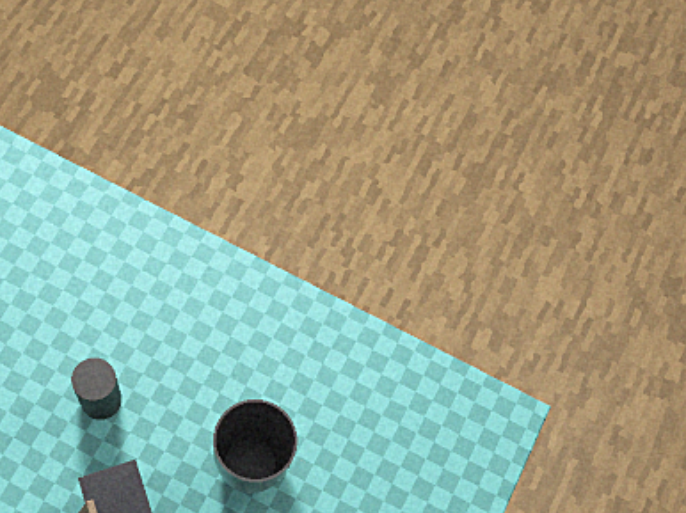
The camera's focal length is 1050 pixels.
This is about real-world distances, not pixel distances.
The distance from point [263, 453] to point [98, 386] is 192 millimeters.
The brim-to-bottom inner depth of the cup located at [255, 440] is 116 millimeters.
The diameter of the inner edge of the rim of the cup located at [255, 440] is 75 millimeters.
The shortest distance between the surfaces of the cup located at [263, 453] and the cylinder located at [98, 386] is 111 millimeters.
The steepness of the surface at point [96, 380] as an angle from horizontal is 0°.
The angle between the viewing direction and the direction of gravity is 24°.
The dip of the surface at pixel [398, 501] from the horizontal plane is 0°.
